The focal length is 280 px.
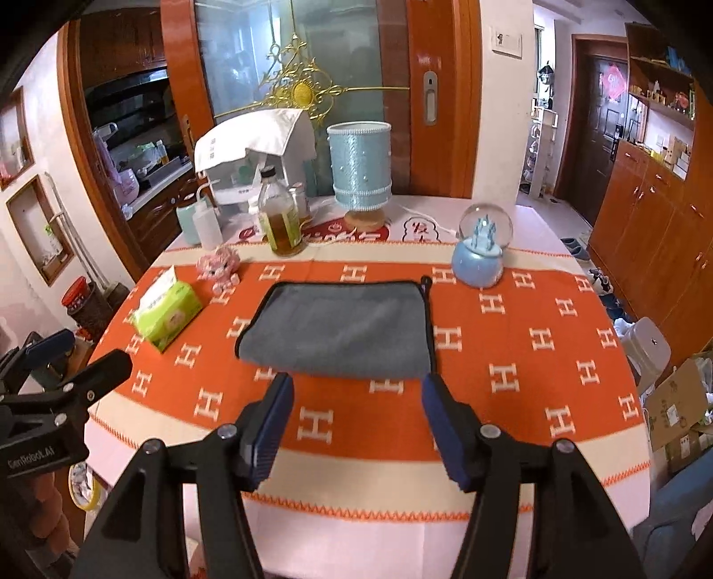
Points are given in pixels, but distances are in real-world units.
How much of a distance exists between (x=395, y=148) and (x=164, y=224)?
1.507 m

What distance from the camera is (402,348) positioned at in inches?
15.01

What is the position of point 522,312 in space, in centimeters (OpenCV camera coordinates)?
(29.8, 1.1, 42.8)

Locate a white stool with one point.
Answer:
(649, 348)

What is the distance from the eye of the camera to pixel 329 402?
1.150ft

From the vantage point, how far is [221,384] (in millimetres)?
375

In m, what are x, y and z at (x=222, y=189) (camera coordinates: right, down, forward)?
(-0.383, -0.330, 0.652)

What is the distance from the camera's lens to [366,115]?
0.643 meters

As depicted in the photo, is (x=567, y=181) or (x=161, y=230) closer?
(x=161, y=230)

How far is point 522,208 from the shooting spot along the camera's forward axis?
2.298 ft

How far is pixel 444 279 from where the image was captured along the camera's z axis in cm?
50.1

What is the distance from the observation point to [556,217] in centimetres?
208.5

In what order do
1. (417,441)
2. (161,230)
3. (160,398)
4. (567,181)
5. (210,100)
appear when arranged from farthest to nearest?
(567,181) > (161,230) > (210,100) > (160,398) > (417,441)

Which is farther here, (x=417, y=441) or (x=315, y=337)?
(x=315, y=337)

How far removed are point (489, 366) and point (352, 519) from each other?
28.3 cm

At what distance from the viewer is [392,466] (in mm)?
286

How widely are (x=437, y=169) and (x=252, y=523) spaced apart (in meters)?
0.897

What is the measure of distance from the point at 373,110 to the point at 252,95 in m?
0.370
